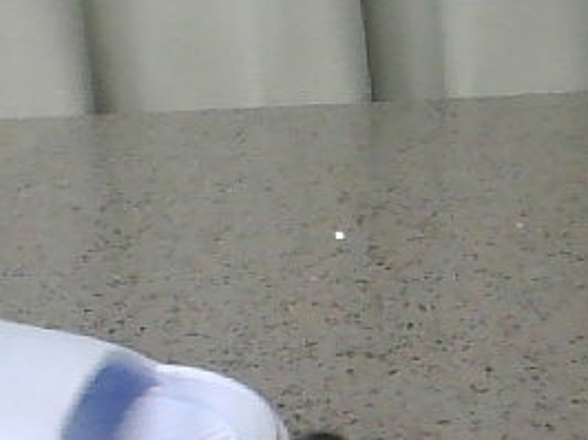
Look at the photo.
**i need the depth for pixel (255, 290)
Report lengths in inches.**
The distance from the camera to pixel (255, 290) is 15.7 inches.

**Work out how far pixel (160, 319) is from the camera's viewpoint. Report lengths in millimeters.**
Pixel (160, 319) appears at a camera distance of 382 millimeters.

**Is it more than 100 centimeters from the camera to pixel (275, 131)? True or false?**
False

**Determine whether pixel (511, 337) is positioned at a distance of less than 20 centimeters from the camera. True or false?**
False

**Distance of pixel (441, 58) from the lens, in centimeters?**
Pixel (441, 58) lies at roughly 62.7 centimeters from the camera.

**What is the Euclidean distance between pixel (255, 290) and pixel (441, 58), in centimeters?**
Between pixel (255, 290) and pixel (441, 58), the distance is 27.7 centimeters.

